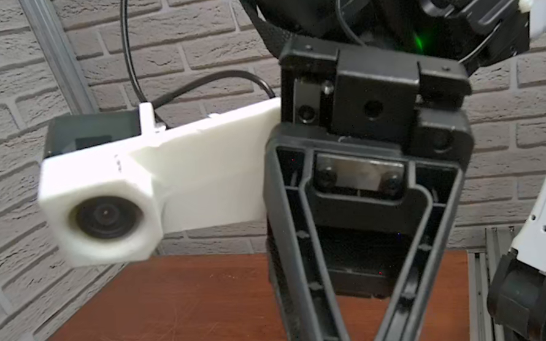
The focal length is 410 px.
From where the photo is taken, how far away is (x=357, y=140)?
143mm

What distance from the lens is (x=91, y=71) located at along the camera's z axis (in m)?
0.88

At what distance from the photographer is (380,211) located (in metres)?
0.13

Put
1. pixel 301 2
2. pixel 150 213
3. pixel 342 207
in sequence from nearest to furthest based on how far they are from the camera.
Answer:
pixel 342 207 < pixel 150 213 < pixel 301 2

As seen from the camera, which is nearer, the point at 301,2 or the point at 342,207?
the point at 342,207

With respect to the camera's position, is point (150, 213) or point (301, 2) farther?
point (301, 2)

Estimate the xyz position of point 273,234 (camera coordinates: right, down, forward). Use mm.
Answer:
(1, 20, 134)

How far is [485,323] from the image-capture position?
490mm

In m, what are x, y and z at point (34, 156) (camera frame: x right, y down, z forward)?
(-0.395, -0.014, 0.831)

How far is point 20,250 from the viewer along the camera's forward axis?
78.4 centimetres

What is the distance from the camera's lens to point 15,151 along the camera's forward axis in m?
0.81

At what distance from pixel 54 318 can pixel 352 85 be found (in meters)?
0.83

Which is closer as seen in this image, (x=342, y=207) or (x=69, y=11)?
(x=342, y=207)

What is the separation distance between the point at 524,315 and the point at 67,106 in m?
0.85

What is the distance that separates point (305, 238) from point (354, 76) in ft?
0.17

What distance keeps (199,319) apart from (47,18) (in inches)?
21.85

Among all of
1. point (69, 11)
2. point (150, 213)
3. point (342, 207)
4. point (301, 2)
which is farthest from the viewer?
point (69, 11)

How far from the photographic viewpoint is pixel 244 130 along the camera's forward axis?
0.537 feet

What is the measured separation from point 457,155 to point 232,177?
8.5 centimetres

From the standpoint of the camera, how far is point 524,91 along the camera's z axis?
0.57 metres

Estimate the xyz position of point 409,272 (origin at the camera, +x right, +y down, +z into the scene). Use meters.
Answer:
(0.040, 0.028, 0.113)

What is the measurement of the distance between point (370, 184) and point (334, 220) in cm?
1.7

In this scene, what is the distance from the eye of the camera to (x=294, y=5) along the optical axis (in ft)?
0.67
